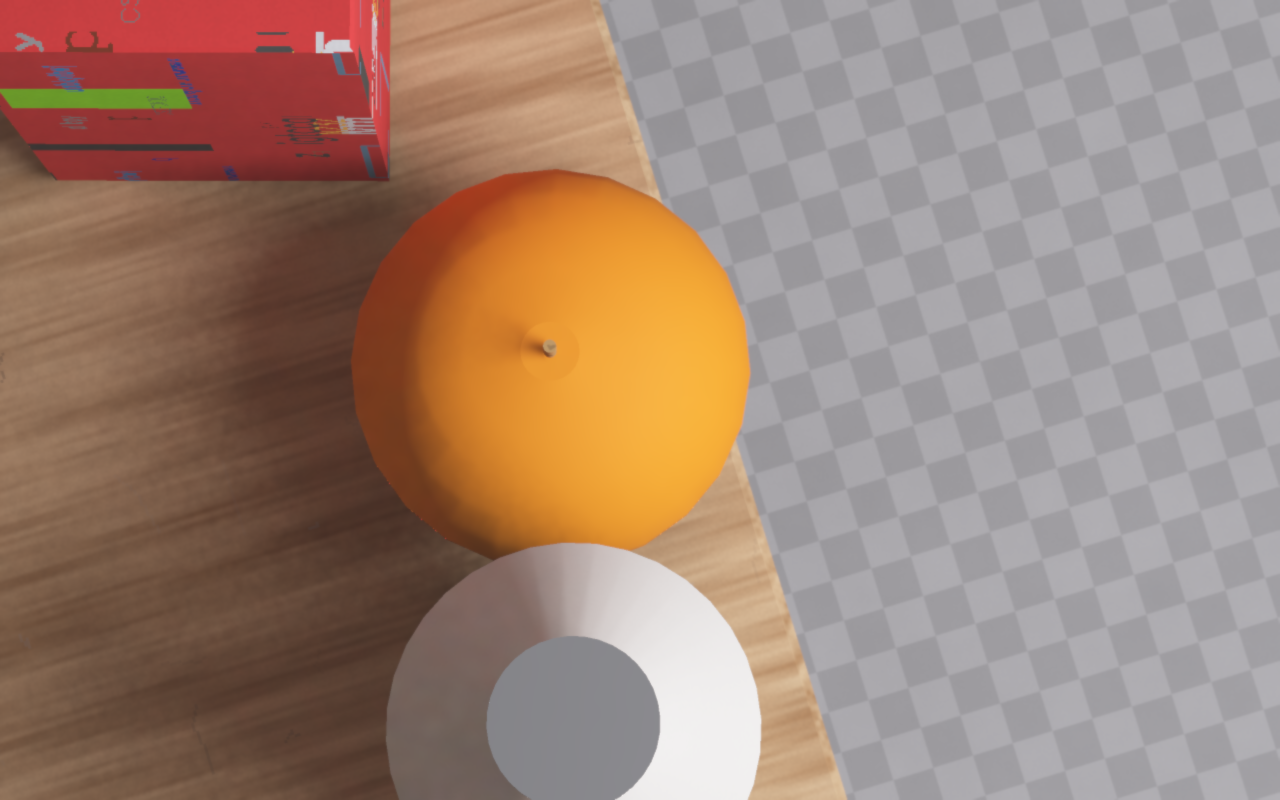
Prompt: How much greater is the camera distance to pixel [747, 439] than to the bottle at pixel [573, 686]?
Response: About 98.0 centimetres

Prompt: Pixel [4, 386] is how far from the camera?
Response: About 104.3 centimetres

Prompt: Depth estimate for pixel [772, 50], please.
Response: About 186.5 centimetres

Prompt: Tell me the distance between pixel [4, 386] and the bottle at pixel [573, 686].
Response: About 21.5 centimetres

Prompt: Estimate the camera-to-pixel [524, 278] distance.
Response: About 97.5 centimetres

